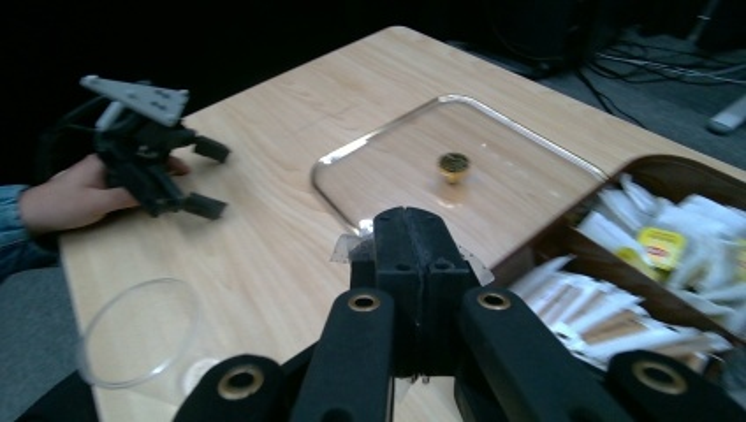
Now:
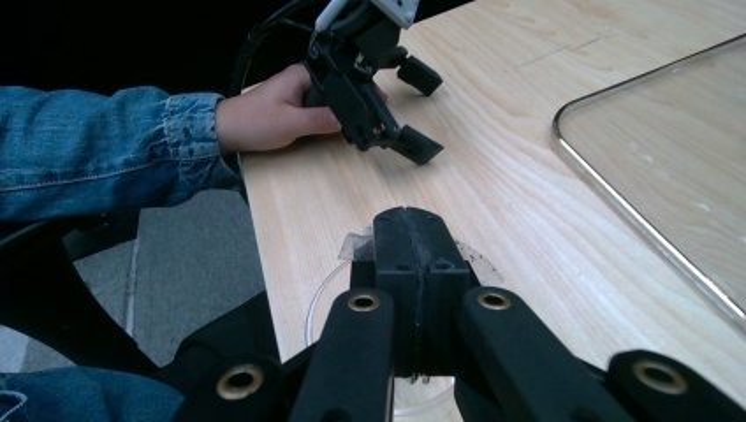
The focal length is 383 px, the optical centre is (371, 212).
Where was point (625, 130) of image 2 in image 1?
[360, 173]
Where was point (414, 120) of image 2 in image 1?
[214, 183]
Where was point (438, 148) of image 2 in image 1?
[223, 205]
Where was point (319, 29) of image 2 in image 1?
[102, 129]
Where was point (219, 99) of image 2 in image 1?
[22, 190]
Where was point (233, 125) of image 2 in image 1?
[38, 212]
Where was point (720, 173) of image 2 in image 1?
[410, 195]
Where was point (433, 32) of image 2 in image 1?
[234, 108]
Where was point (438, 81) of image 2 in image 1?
[227, 152]
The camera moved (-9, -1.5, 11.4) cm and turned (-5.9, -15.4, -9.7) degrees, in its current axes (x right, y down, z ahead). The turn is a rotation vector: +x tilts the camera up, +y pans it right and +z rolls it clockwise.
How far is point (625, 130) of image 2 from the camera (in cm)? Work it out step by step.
Match in image 1: (360, 173)
Lens distortion: small
Corrected for the turn = (360, 173) rotated by (5.9, 15.4, 9.7) degrees = (476, 138)
Disparity in x = 476 − 625 = -149 px
Pixels from centre = 476 − 371 = 105 px
Depth = (focal length × move right − pixels from centre × move ahead) / disparity = (383 × (-9) − 105 × 11.4) / (-149) = (-3447 − 1197) / (-149) = -4644 / (-149) = 31.2 cm
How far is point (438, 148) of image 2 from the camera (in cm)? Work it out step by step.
Match in image 1: (223, 205)
Lens distortion: small
Corrected for the turn = (223, 205) rotated by (5.9, 15.4, 9.7) degrees = (338, 152)
Disparity in x = 338 − 438 = -100 px
Pixels from centre = 338 − 371 = -33 px
Depth = (focal length × move right − pixels from centre × move ahead) / disparity = (383 × (-9) − (-33) × 11.4) / (-100) = (-3447 − (-376.2)) / (-100) = -3070.8 / (-100) = 30.7 cm
